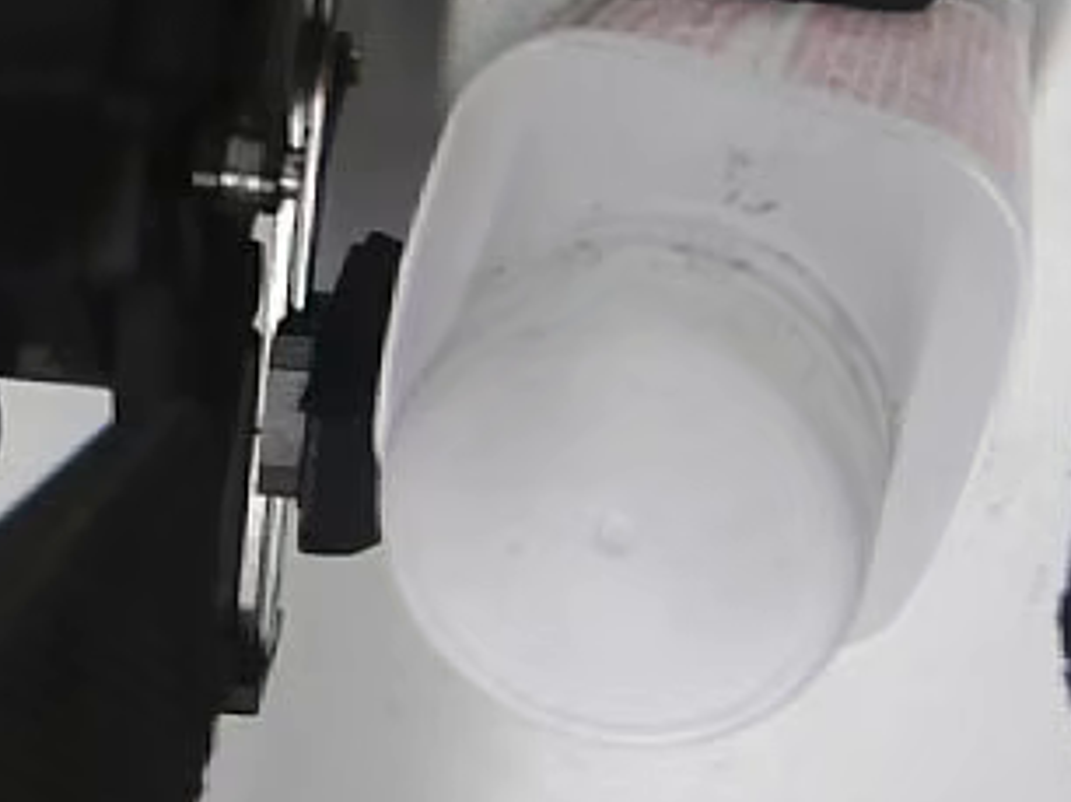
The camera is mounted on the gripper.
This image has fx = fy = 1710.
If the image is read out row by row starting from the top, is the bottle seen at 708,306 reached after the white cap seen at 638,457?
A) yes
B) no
B) no
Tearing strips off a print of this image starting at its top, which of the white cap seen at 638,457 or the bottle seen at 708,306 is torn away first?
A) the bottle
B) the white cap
A) the bottle
